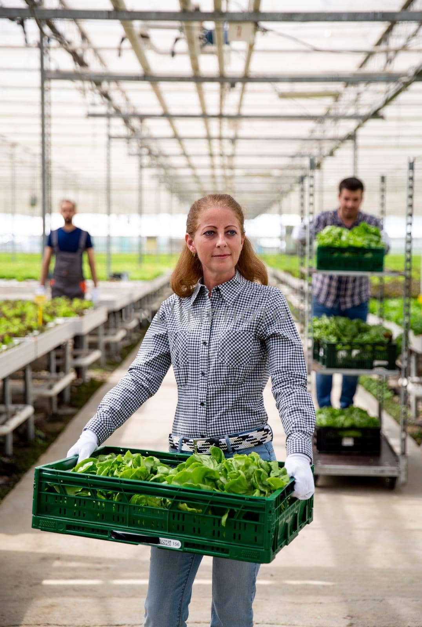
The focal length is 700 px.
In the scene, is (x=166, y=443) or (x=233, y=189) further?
(x=233, y=189)

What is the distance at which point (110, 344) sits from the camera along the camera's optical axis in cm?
927

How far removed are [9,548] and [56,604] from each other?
65 centimetres

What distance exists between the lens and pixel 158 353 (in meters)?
2.04

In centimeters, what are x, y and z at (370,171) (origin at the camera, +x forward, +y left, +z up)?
(1975, -451, 402)

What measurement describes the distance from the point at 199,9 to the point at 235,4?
87 centimetres

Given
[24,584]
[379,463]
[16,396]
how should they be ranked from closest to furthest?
[24,584] → [379,463] → [16,396]

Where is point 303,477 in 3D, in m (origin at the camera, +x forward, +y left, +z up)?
(1.66, -0.22, -0.39)

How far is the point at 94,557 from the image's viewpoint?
10.9ft

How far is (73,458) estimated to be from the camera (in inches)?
71.4

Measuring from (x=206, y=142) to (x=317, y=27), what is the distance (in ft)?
26.6

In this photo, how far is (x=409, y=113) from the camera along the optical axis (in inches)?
434

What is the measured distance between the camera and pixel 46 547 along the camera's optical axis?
11.2 ft

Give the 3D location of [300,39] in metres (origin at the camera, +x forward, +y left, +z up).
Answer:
(7.08, -0.91, 2.77)

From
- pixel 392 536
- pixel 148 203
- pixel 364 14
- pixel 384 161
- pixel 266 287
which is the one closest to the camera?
pixel 266 287

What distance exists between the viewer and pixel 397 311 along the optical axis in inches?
289

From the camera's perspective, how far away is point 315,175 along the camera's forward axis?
23.0 m

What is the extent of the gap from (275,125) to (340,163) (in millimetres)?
6893

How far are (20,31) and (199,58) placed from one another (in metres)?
1.92

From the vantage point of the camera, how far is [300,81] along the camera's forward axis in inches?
290

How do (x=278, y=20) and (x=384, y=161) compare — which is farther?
(x=384, y=161)

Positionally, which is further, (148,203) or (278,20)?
(148,203)

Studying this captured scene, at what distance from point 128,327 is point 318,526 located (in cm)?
655
